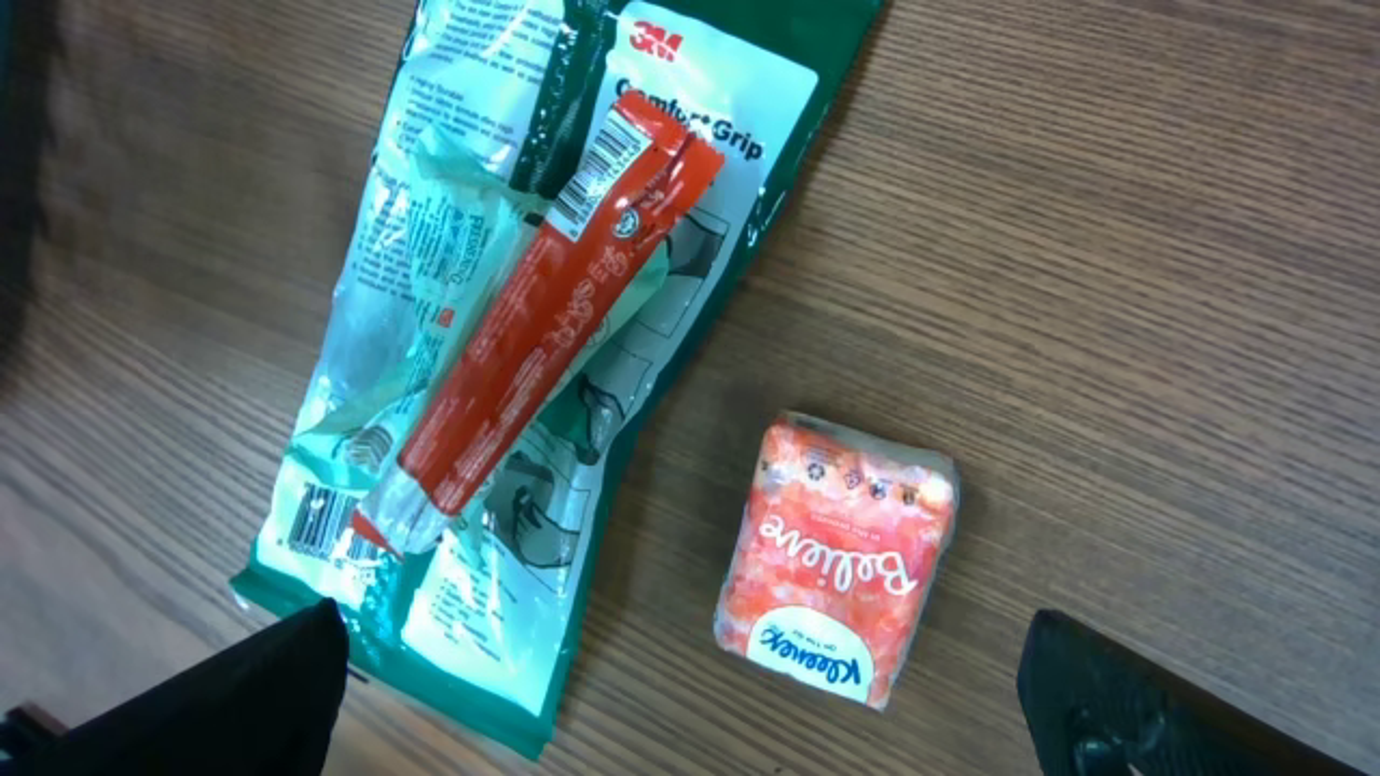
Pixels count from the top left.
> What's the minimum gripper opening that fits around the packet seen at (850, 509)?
2.1 inches
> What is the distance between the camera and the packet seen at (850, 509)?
7.5 inches
